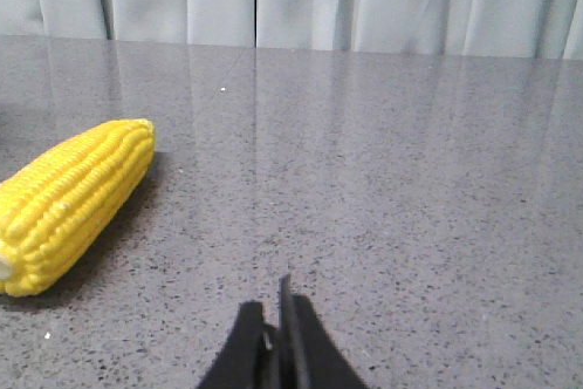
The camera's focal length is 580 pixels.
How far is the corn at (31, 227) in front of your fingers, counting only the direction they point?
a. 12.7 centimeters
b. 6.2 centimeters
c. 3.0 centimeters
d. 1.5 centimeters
a. 12.7 centimeters
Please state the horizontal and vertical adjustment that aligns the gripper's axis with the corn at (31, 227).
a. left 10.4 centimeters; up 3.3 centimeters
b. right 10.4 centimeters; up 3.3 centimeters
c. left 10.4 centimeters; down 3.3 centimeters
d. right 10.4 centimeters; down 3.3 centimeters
c. left 10.4 centimeters; down 3.3 centimeters
